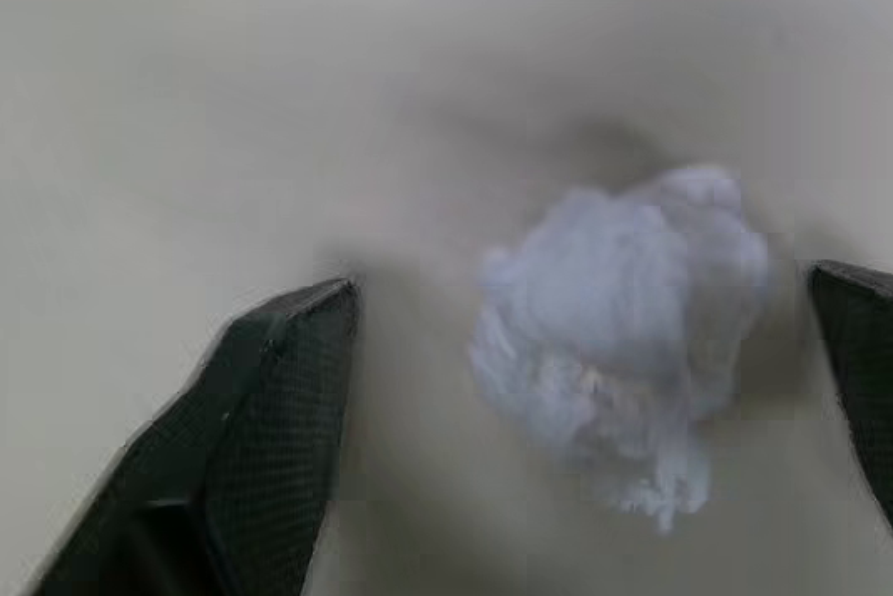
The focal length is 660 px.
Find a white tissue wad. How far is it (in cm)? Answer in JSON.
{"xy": [617, 317], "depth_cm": 9.0}
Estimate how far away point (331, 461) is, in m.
0.081
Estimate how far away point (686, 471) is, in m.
0.090
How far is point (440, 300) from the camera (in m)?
0.101
